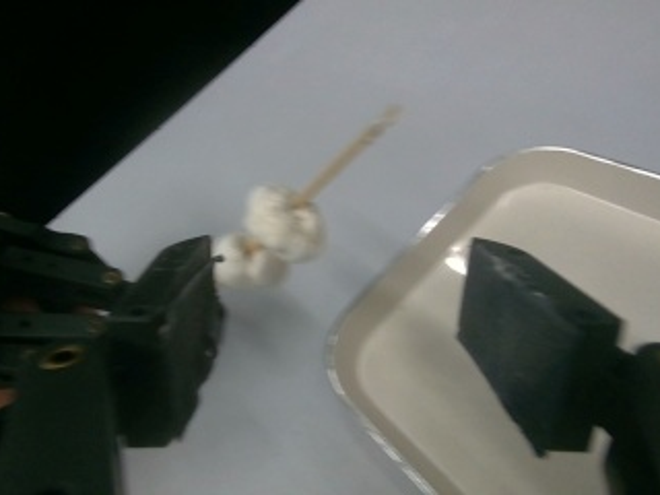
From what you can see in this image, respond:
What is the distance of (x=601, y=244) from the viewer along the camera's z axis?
19.7cm

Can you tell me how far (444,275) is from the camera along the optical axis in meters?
0.216

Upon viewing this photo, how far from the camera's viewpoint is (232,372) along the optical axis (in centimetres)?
23.2

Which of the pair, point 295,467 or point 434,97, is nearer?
point 295,467

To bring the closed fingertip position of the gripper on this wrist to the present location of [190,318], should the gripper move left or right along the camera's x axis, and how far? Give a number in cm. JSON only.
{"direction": "left", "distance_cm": 2.5}

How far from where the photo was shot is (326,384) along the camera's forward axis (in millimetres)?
209

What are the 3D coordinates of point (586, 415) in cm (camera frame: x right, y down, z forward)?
(4.1, 2.7, 7.4)

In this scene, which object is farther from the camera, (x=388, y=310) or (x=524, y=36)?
(x=524, y=36)

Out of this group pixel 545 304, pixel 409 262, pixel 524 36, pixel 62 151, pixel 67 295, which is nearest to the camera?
pixel 545 304

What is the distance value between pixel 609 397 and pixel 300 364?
16.2 cm

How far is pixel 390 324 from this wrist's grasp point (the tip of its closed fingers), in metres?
0.106

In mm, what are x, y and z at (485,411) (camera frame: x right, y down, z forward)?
(60, 63, 177)

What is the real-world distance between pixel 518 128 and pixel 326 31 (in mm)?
219

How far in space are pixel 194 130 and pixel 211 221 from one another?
125 mm

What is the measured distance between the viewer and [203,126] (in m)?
0.389

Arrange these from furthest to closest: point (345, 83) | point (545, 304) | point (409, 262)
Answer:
1. point (345, 83)
2. point (409, 262)
3. point (545, 304)

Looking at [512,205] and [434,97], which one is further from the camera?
[434,97]

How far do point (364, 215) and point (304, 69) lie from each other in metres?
0.180

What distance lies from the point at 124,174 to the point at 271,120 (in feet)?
0.505

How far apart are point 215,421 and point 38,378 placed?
17.4 cm

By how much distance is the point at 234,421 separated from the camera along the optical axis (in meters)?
0.216

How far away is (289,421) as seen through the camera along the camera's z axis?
20.5 centimetres

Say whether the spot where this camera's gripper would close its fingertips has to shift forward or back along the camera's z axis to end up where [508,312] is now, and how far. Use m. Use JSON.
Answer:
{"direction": "back", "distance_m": 0.026}

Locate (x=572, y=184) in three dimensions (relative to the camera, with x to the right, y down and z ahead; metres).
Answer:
(0.110, -0.029, 0.214)

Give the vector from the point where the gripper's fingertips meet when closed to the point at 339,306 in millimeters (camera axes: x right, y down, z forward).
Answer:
(5, 22, 118)

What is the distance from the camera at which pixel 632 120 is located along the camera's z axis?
0.746 feet

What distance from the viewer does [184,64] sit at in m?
0.653
